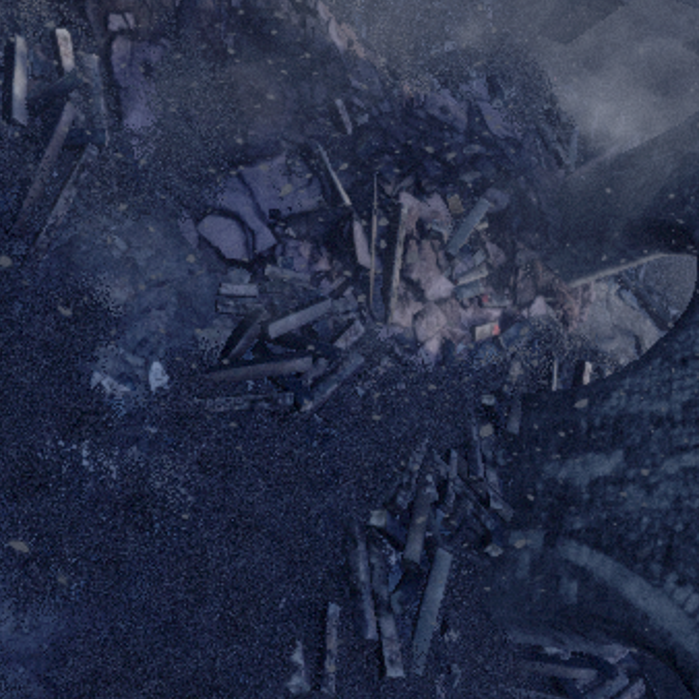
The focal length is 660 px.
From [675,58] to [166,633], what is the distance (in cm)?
1542

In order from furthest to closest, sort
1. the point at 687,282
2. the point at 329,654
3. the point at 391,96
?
the point at 687,282, the point at 391,96, the point at 329,654

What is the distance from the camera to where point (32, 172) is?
21.6ft

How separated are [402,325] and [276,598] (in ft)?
13.9

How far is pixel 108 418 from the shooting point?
6.72m

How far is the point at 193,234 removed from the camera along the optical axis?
317 inches

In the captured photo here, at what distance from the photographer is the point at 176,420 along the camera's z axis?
740cm

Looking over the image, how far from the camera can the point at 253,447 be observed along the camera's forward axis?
771 cm

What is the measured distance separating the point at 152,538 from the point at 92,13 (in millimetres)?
6117

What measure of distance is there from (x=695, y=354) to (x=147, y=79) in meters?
7.65

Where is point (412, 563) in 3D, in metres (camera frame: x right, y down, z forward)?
(0.67, 2.50, 8.32)

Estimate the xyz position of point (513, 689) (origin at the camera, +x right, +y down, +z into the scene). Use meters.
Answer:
(2.01, 4.32, 9.33)

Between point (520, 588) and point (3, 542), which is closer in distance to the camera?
point (3, 542)

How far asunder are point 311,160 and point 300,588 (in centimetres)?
556

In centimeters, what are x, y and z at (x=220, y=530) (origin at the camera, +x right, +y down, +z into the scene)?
(-144, 192, 717)

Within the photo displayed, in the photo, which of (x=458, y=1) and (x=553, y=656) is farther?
(x=458, y=1)

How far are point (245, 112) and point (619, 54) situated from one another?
10655mm

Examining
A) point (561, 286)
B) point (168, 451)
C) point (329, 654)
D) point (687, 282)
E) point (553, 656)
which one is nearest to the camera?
point (168, 451)

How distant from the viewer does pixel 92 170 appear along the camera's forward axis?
7.15m

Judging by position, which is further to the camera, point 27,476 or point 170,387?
point 170,387

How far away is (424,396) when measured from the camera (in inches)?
380

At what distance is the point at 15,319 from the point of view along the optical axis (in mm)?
6179

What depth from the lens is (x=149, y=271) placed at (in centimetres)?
761
